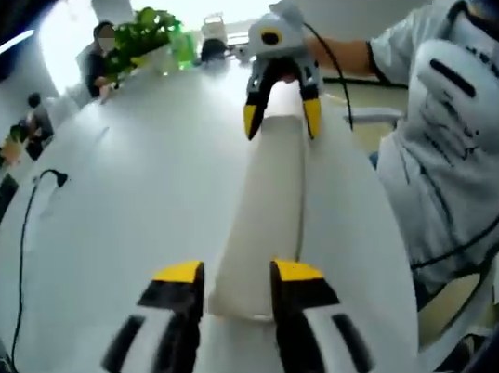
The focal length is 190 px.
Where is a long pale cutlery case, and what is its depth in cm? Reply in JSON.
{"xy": [263, 221], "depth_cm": 16.6}
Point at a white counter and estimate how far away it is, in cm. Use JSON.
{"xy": [112, 225], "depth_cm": 21.4}
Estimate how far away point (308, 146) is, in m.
0.25
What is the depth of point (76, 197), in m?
0.27
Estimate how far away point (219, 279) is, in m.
0.13
